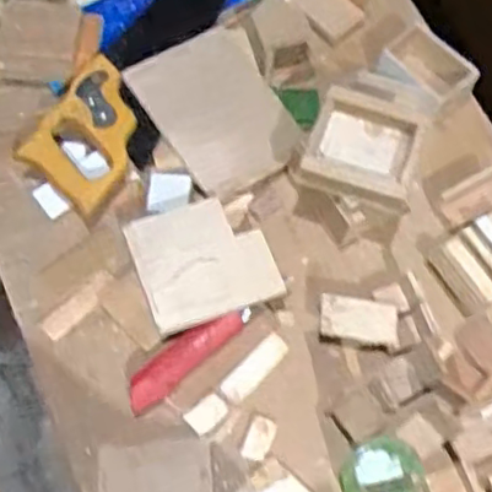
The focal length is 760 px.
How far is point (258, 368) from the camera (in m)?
0.696
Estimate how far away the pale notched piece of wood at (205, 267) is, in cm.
68.3
